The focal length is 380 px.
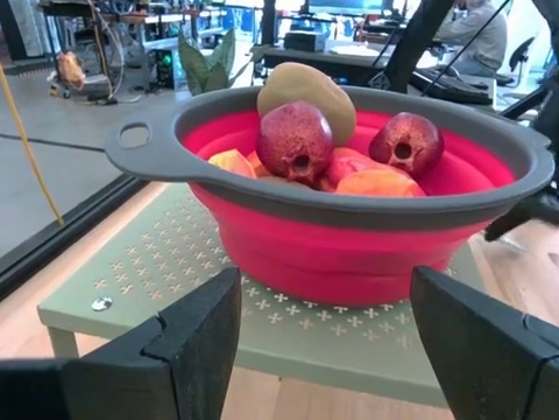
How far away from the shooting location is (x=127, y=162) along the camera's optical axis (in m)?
0.15

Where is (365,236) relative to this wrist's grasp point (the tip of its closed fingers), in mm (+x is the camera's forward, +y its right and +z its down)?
(30, 19, -10)

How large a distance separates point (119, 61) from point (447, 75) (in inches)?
186.50

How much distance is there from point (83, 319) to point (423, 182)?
222 millimetres

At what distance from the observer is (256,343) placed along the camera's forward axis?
176mm

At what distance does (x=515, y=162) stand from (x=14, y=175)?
330.0cm

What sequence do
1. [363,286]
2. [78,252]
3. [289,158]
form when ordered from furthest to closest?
1. [78,252]
2. [289,158]
3. [363,286]

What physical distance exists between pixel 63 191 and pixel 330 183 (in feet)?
9.28

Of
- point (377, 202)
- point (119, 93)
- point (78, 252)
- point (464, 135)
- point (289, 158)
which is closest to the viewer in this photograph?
point (377, 202)

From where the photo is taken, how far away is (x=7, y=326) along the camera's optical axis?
0.37m

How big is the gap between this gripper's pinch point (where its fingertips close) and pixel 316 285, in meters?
0.07

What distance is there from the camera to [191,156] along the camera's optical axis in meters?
0.15

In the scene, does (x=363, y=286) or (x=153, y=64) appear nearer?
(x=363, y=286)

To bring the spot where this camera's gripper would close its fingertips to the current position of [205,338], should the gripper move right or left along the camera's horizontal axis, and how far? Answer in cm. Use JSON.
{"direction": "left", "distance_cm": 2.8}

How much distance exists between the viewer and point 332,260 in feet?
0.53

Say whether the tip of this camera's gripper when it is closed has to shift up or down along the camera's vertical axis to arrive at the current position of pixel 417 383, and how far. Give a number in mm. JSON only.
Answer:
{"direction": "down", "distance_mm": 55}

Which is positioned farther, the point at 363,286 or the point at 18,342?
the point at 18,342

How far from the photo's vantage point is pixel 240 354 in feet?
0.57

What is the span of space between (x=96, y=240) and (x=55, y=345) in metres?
0.32

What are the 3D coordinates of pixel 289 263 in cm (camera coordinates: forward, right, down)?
(17.3, 0.5, 2.4)

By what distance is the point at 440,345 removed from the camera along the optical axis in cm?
8.7

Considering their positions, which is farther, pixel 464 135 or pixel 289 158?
pixel 464 135

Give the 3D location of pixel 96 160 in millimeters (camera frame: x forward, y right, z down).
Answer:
(3102, -1492, -403)

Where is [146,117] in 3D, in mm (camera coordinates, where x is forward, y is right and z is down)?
(200, -70, -49)

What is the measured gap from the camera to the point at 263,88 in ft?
0.84

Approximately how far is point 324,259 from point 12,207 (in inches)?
109.82

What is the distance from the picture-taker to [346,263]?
0.16 m
